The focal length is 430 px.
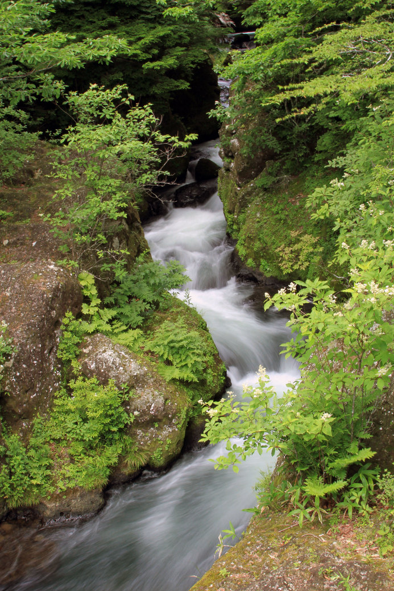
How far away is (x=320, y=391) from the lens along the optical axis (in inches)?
141

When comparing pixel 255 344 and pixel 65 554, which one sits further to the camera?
pixel 255 344

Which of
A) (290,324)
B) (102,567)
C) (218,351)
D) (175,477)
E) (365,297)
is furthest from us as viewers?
(218,351)

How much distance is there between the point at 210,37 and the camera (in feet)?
47.3

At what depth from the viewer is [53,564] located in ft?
17.1

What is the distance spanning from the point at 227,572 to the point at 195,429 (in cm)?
335

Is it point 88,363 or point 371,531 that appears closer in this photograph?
point 371,531

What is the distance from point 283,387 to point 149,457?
2.99 meters

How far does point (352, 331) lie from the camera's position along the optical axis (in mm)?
3059

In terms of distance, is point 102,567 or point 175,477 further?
point 175,477

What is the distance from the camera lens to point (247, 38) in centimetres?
2267

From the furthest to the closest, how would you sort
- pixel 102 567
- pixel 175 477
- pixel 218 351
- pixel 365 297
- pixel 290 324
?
pixel 218 351
pixel 175 477
pixel 102 567
pixel 290 324
pixel 365 297

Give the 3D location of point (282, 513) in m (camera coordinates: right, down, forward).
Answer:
(0.76, 1.95, 3.79)

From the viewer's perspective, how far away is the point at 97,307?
7.17 meters

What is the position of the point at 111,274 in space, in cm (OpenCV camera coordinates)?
(-161, -39, 796)

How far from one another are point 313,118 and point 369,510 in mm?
9018

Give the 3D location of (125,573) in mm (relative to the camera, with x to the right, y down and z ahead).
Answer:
(-882, 3428, 5201)

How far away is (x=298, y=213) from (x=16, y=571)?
337 inches

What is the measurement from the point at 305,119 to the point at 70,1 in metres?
5.81

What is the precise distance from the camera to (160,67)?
1251 centimetres

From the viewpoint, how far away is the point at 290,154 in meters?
10.5

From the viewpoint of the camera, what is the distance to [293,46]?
851cm

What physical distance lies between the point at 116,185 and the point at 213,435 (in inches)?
212
